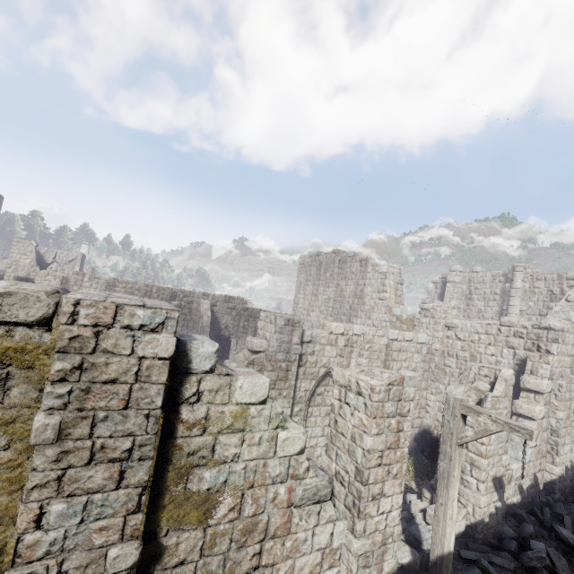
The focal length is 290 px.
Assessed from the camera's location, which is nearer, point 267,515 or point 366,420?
point 267,515

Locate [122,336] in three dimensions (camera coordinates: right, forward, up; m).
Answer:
(-2.08, 3.63, -0.63)

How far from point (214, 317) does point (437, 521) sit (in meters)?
20.5

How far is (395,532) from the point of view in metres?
6.21

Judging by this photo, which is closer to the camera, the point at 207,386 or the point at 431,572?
the point at 207,386

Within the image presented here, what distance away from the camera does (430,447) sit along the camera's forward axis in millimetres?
14836

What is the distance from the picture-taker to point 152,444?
3.81 m

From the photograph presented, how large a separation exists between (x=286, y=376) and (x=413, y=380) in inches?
203

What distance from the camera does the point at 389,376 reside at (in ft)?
21.1

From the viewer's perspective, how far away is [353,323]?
70.2 feet

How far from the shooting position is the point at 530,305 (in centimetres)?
2003

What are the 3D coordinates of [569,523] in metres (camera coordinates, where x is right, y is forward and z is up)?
(9.36, 9.49, -7.82)

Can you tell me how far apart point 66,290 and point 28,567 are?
3.21m

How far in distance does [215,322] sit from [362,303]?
1202 centimetres

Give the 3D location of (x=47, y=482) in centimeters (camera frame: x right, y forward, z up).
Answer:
(-273, 328, -224)

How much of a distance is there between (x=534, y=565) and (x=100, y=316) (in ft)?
38.8

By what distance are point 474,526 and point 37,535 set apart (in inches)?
395

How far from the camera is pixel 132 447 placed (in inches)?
145

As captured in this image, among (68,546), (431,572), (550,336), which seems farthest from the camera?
(550,336)

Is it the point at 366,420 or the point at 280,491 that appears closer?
the point at 280,491

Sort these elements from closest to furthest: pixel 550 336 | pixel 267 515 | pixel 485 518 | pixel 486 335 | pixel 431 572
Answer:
pixel 267 515 < pixel 431 572 < pixel 485 518 < pixel 550 336 < pixel 486 335

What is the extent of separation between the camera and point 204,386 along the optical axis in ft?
14.7

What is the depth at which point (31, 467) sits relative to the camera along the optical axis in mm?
3203
